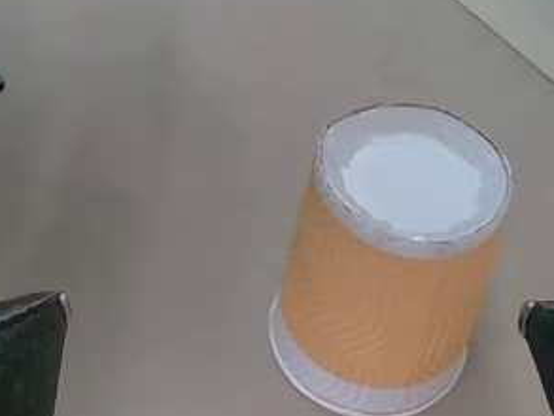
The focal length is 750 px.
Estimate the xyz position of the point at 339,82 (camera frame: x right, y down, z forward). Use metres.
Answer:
(0.029, -0.059, 0.362)

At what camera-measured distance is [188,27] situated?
1.251 feet

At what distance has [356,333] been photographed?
0.223 metres

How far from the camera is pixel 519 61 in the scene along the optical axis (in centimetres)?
37.8

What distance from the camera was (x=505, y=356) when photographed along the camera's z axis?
10.59 inches

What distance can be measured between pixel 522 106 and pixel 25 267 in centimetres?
23.3

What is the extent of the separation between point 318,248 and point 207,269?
80mm

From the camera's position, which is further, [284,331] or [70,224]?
[70,224]

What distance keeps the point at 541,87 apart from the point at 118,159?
202 mm

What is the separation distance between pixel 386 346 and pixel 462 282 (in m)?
0.031

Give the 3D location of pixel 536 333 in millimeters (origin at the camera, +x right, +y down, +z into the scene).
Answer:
(35, 17, 101)

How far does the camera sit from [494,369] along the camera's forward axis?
0.870 feet

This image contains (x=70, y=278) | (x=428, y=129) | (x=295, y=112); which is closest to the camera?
(x=428, y=129)

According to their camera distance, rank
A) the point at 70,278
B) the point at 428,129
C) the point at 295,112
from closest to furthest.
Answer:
1. the point at 428,129
2. the point at 70,278
3. the point at 295,112

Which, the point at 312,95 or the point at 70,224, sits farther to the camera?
the point at 312,95

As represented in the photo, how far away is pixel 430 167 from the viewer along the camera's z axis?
21.1 cm

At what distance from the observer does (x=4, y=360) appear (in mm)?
74

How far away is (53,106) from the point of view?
0.337 meters

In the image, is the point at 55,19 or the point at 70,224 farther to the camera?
the point at 55,19

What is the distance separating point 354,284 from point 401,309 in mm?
15

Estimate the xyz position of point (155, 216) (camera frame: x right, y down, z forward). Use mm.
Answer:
(-49, 4, 301)

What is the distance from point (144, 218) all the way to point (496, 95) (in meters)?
0.176

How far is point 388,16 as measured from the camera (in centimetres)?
39.7
